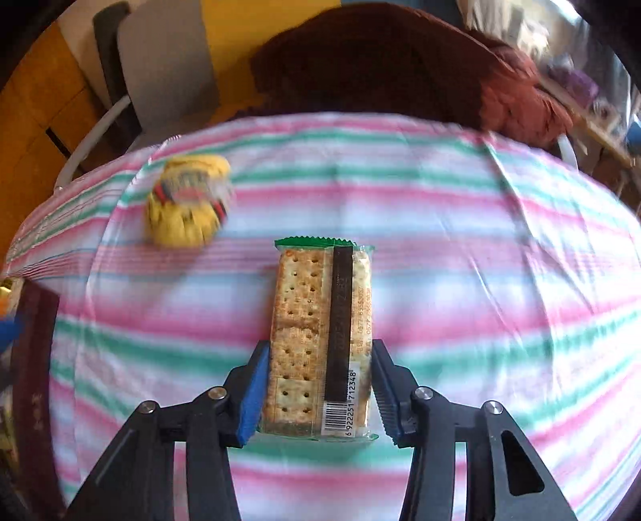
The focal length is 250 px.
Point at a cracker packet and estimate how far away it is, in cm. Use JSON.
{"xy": [320, 340], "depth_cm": 11.0}
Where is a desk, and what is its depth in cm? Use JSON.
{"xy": [500, 280], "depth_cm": 13.3}
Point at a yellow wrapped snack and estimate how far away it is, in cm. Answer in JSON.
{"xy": [186, 202], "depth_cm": 11.7}
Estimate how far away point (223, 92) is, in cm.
54.3
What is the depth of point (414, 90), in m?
0.253
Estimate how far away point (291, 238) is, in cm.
13.3
